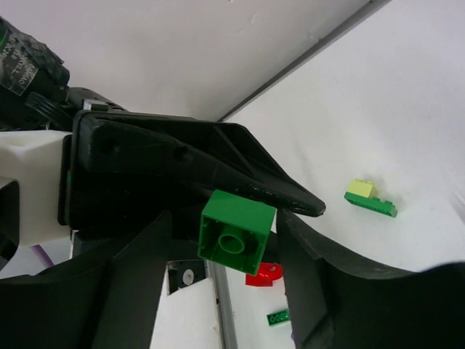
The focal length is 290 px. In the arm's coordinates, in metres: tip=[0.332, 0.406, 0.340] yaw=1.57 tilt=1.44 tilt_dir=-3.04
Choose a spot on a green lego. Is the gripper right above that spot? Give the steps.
Green lego: at (236, 223)
Spot straight below the gripper: (223, 213)
Gap right in the image ~ 0.015 m
Gap up in the image ~ -0.012 m
Image right, in the arm's axes = (cos(yaw), sin(yaw)) = (cos(1.57), sin(1.57)) = (0.001, 1.000)
Image up, in the arm's axes = (-sin(yaw), cos(yaw)) = (-1.000, 0.001)
Move = gap right * image right + gap up * image up = 0.015 * (0.001, 1.000) + (-0.012) * (-1.000, 0.001) = (0.012, 0.015) m
New position = tip + move = (0.332, 0.406) + (0.012, 0.015) = (0.344, 0.421) m
Distance to move = sqrt(0.012**2 + 0.015**2) = 0.019 m
Lined up (within 0.02 m)? 0.019 < 0.02, so yes
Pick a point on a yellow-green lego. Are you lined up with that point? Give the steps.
Yellow-green lego: at (362, 188)
Spot straight below the gripper: (223, 213)
Gap right in the image ~ 0.022 m
Gap up in the image ~ 0.124 m
Image right, in the arm's axes = (cos(yaw), sin(yaw)) = (cos(1.57), sin(1.57)) = (0.001, 1.000)
Image up, in the arm's axes = (-sin(yaw), cos(yaw)) = (-1.000, 0.001)
Move = gap right * image right + gap up * image up = 0.022 * (0.001, 1.000) + 0.124 * (-1.000, 0.001) = (-0.124, 0.022) m
New position = tip + move = (0.332, 0.406) + (-0.124, 0.022) = (0.208, 0.428) m
Distance to move = sqrt((-0.124)**2 + 0.022**2) = 0.126 m
Lined up (within 0.02 m)? 0.126 >= 0.02, so no
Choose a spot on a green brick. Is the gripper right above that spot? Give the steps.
Green brick: at (278, 318)
Spot straight below the gripper: (223, 213)
Gap right in the image ~ -0.140 m, after correcting for the viewing angle (in raw pixels, the point is right of the landing spot)
Gap up in the image ~ -0.025 m
Image right, in the arm's axes = (cos(yaw), sin(yaw)) = (cos(1.57), sin(1.57)) = (0.001, 1.000)
Image up, in the arm's axes = (-sin(yaw), cos(yaw)) = (-1.000, 0.001)
Move = gap right * image right + gap up * image up = -0.140 * (0.001, 1.000) + (-0.025) * (-1.000, 0.001) = (0.025, -0.140) m
New position = tip + move = (0.332, 0.406) + (0.025, -0.140) = (0.357, 0.266) m
Distance to move = sqrt(0.025**2 + (-0.140)**2) = 0.142 m
Lined up (within 0.02 m)? 0.142 >= 0.02, so no
